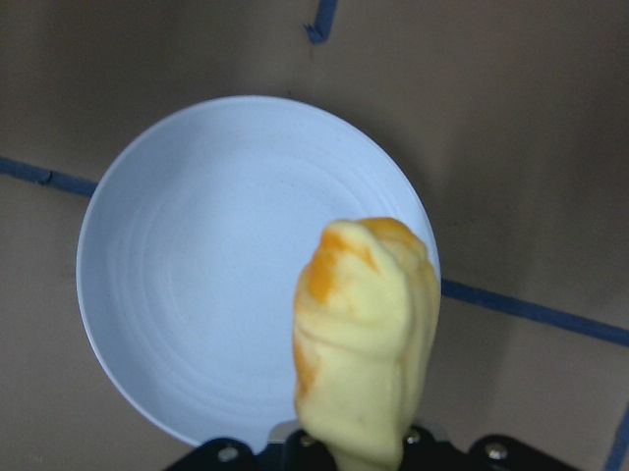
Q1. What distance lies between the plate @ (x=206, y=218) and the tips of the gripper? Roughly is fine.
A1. approximately 6 inches

